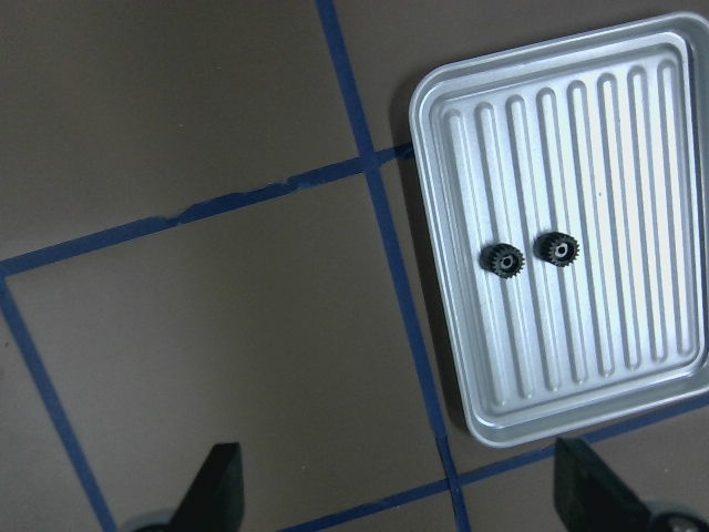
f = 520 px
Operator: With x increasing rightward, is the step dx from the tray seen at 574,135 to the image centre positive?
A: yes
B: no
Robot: B
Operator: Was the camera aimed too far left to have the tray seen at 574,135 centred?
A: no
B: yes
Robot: B
